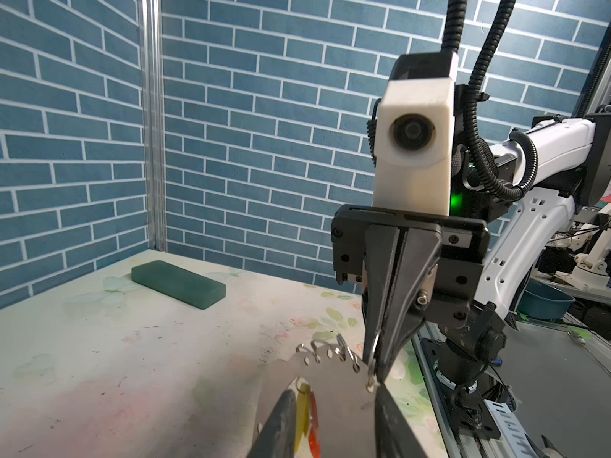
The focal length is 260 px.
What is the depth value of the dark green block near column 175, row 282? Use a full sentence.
The depth of the dark green block near column 175, row 282 is 535 millimetres.
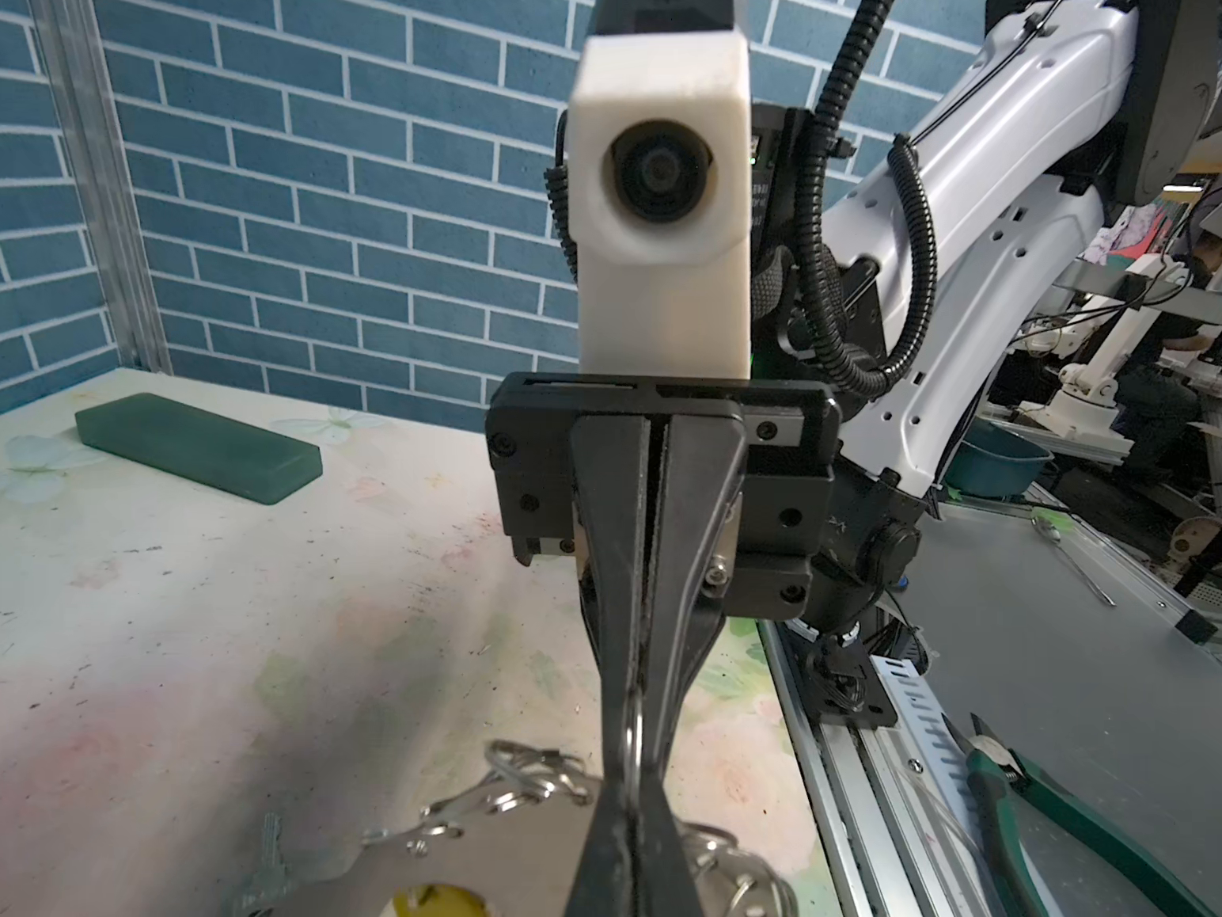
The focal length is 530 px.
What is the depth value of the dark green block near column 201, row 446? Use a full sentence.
The depth of the dark green block near column 201, row 446 is 468 millimetres.
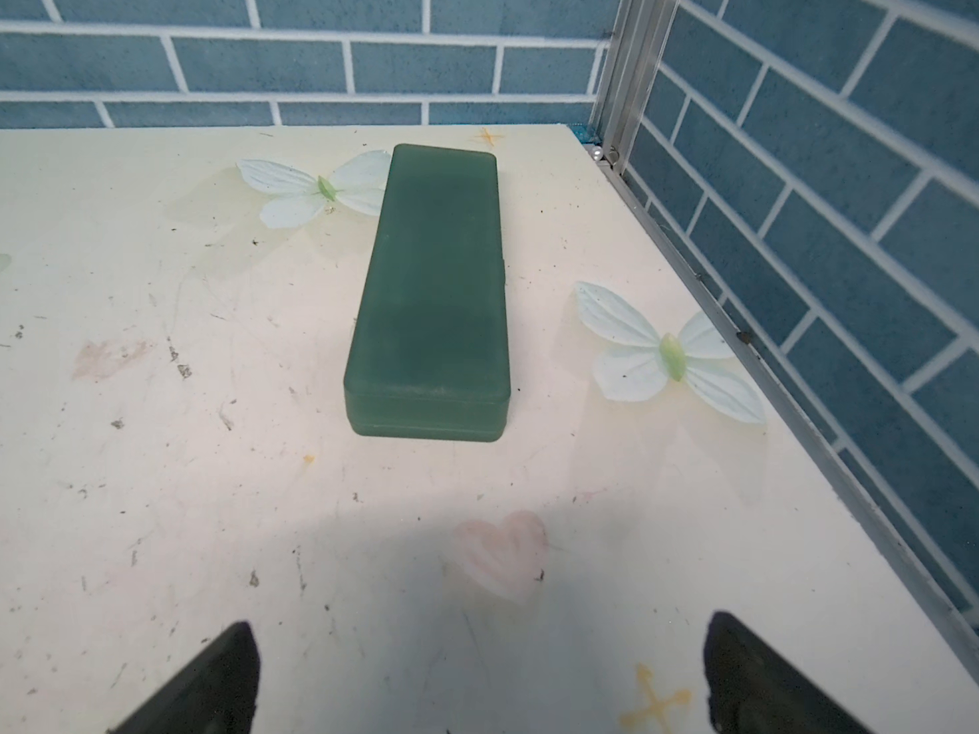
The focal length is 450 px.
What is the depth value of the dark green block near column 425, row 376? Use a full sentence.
The depth of the dark green block near column 425, row 376 is 181 millimetres.
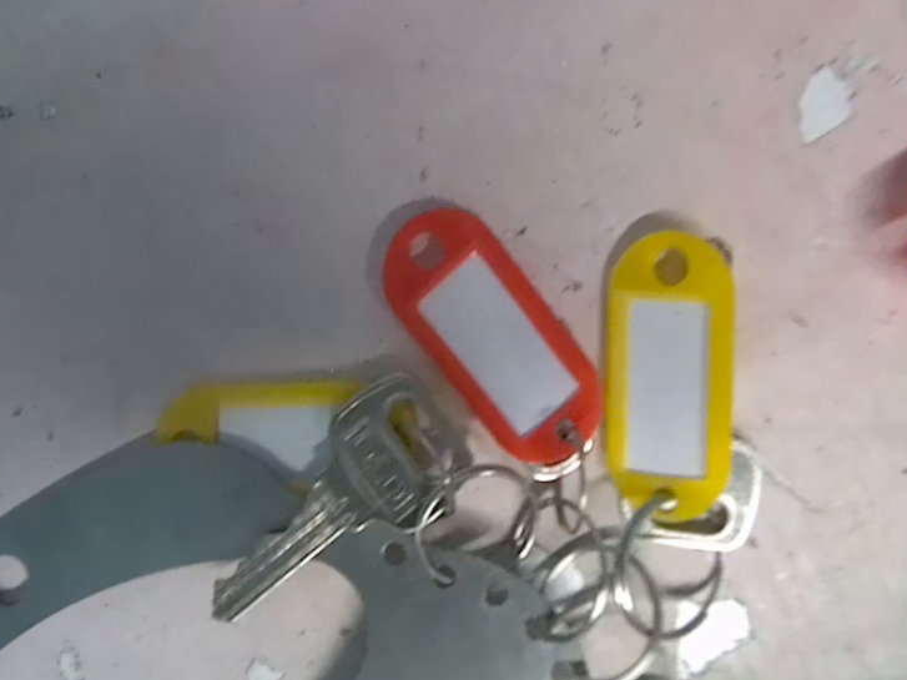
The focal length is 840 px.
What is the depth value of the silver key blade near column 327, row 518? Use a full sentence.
The depth of the silver key blade near column 327, row 518 is 158 millimetres.
